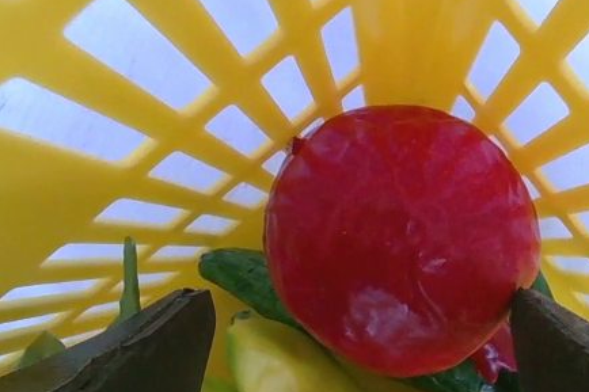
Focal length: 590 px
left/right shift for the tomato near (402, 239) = right by 11 millimeters
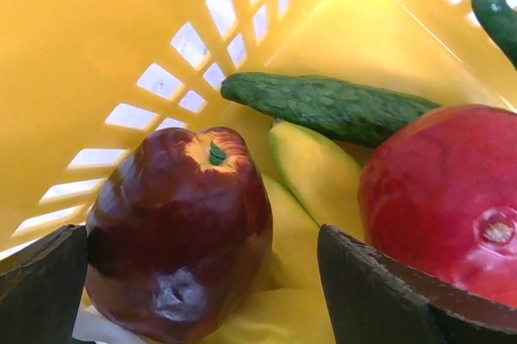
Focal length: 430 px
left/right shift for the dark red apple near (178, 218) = left by 8 millimeters
